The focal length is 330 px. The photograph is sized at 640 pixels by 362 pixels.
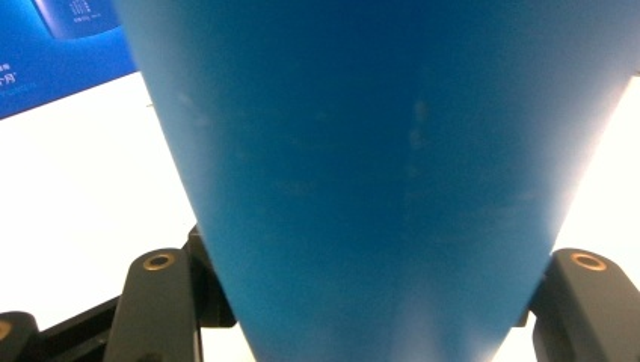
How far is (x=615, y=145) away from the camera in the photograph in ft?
0.680

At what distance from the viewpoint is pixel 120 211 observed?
0.628 ft

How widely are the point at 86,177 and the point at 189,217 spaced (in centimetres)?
9.1

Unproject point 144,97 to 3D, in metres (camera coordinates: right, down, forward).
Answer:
(-0.161, -0.077, 0.300)

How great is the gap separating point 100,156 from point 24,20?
0.477 feet

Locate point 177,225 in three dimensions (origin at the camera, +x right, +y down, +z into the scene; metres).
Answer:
(-0.078, 0.025, 0.181)

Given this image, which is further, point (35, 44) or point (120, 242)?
point (35, 44)

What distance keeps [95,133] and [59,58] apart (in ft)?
0.327

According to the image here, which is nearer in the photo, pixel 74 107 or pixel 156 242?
pixel 156 242

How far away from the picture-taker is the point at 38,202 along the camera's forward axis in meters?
0.202

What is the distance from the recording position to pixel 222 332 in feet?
0.408

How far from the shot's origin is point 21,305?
15.0cm

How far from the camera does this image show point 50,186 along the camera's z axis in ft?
0.699

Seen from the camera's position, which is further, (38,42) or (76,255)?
(38,42)

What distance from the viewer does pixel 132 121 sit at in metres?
0.269

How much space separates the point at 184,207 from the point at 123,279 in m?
0.050

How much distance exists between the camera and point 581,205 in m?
0.173
